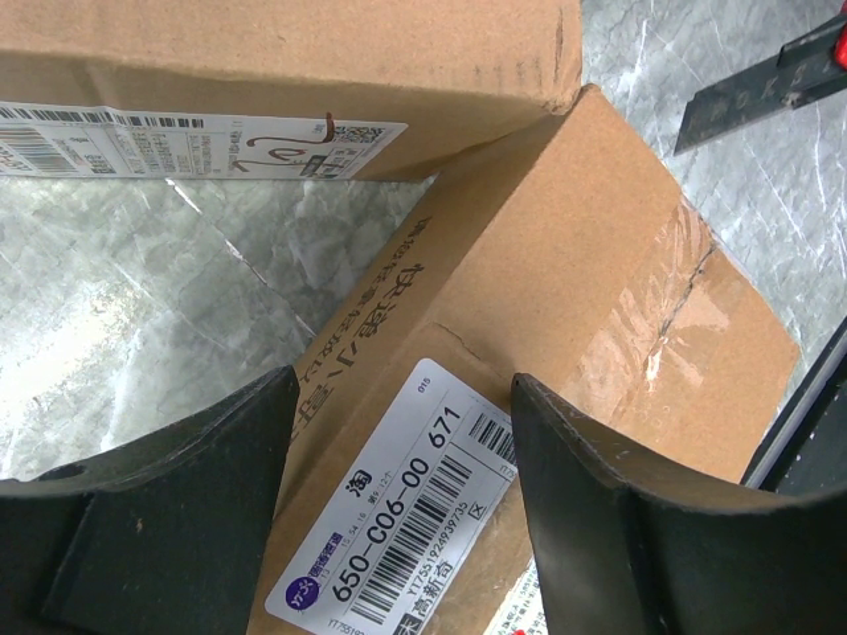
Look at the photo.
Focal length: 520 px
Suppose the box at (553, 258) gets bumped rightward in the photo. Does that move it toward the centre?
No
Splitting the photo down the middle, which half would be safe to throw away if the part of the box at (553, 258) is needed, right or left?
Left
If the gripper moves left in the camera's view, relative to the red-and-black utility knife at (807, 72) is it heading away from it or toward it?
Away from it
